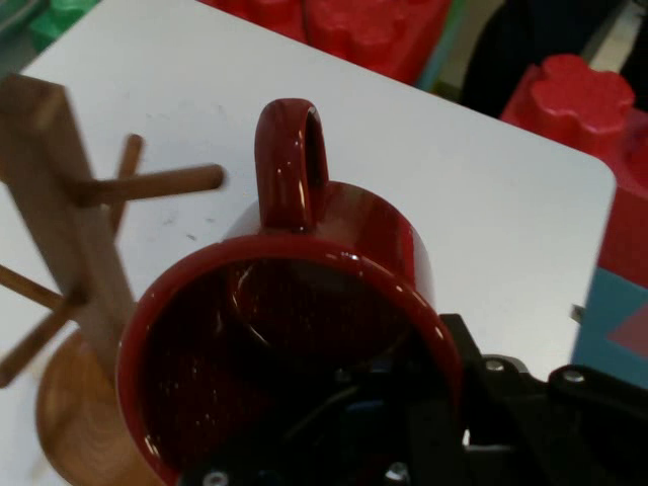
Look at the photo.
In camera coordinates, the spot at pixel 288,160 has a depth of 14.5 cm.
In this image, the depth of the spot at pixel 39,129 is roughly 19.2 cm.
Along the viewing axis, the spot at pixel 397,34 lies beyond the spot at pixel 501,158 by 18.6 cm.
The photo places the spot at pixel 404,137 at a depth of 64.0 cm.
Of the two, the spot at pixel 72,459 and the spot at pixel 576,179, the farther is the spot at pixel 576,179.
